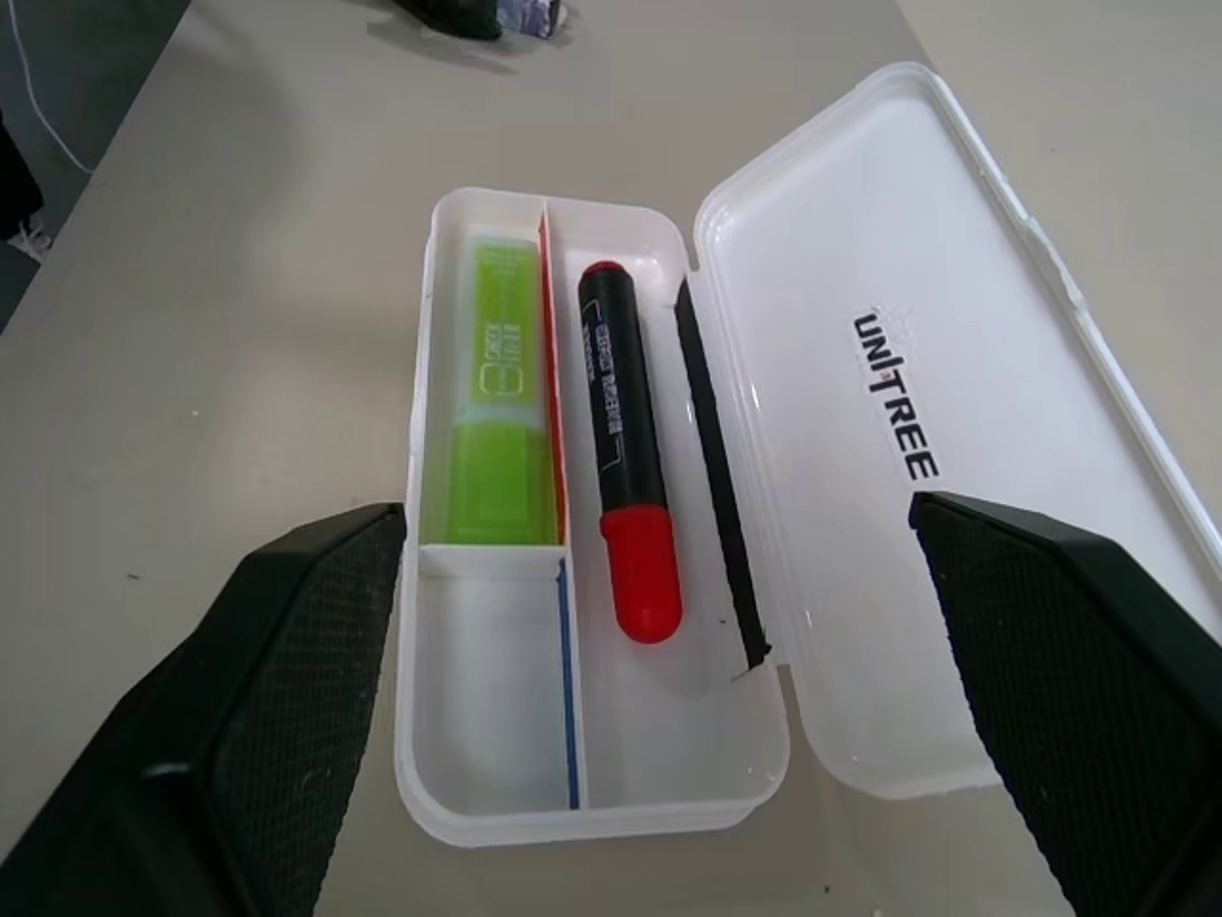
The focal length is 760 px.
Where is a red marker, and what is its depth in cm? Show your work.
Pixel: (634, 524)
Edge pixels: (596, 457), (657, 447)
Span in the image = √((657 − 596)² + (457 − 447)²) = 62 px
Physical span ≈ 1.7 cm
Depth = focal length × physical span ÷ span in the image = 760 × 1.7 ÷ 62 = 20.8 cm
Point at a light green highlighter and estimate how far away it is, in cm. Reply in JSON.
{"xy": [503, 491], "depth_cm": 20.0}
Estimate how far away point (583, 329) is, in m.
0.24
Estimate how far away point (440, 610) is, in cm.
18.9
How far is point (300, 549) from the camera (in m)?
0.08
